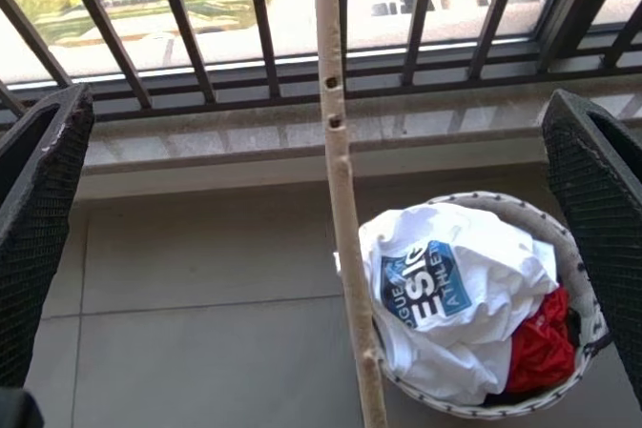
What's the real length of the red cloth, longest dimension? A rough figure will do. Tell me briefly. Lengthwise, the red cloth comes in at around 148 mm.
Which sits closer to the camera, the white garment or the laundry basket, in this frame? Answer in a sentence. Depth-wise, of the white garment and the laundry basket, the nearer is the white garment.
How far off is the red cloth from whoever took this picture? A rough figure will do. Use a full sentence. The camera's distance to the red cloth comes out to 928 mm.
